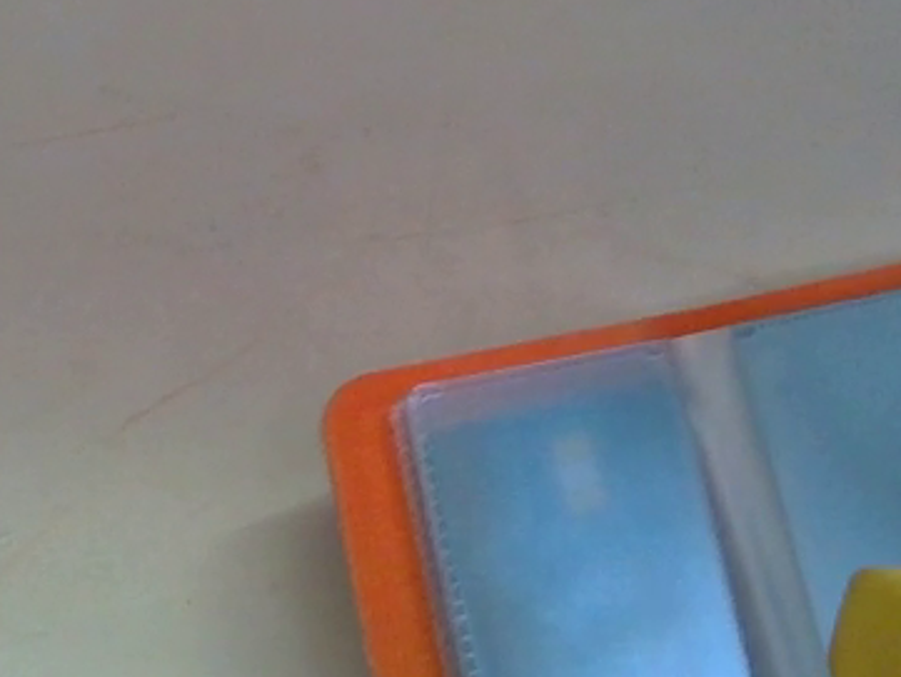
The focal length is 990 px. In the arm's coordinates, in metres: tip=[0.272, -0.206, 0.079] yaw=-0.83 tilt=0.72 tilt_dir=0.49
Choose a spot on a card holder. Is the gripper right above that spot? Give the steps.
Card holder: at (697, 585)
Where the gripper would land: (254, 576)
Offset right in the picture ≈ 0.061 m
Offset up in the picture ≈ -0.002 m
Picture right, in the arm's axes = (cos(yaw), sin(yaw)) = (cos(-0.83), sin(-0.83)) = (0.675, -0.738)
Picture up, in the arm's axes = (-sin(yaw), cos(yaw)) = (0.738, 0.675)
Move = offset right × picture right + offset up × picture up = 0.061 × (0.675, -0.738) + (-0.002) × (0.738, 0.675) = (0.040, -0.046) m
Goal = tip + move = (0.272, -0.206) + (0.040, -0.046) = (0.312, -0.252) m
Length of the move = √(0.040² + (-0.046)²) = 0.061 m
Lined up (within 0.02 m)? 0.061 ≥ 0.02, so no
